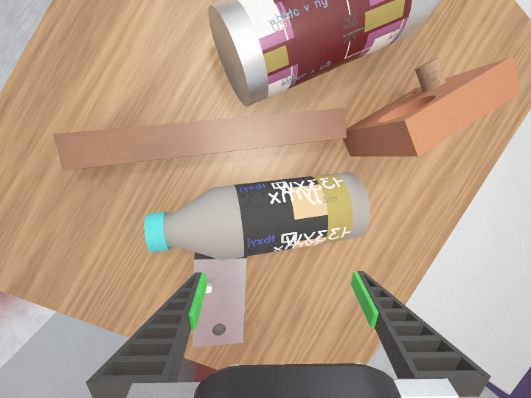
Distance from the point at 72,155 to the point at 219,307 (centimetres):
16.6 cm
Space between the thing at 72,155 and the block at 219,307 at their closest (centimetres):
8.4 cm
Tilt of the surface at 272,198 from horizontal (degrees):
40 deg
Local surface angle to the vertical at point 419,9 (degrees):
47 deg
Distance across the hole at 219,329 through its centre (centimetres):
1.2 cm
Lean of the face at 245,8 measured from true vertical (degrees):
63 deg
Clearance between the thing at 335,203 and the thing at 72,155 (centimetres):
2.7 cm
